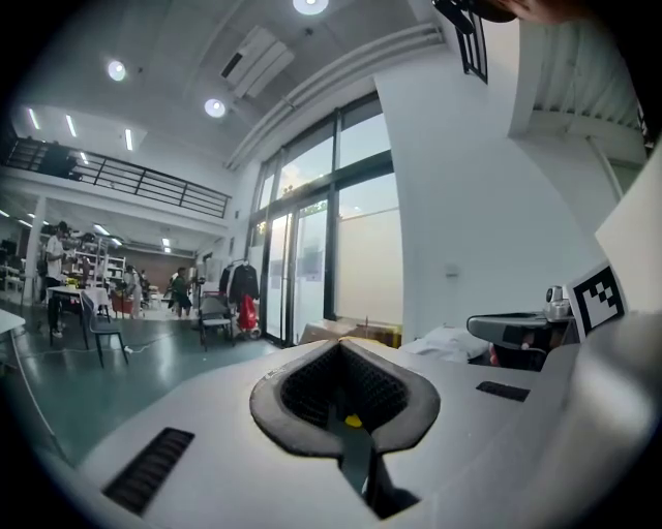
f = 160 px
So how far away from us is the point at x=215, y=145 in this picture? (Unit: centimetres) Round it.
351
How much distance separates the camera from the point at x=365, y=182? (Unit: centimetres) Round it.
196
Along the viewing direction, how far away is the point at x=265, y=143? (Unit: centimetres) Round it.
334
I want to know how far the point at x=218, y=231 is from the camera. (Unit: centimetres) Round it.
381
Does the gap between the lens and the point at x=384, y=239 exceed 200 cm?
No
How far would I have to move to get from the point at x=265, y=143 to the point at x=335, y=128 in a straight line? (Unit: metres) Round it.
2.18
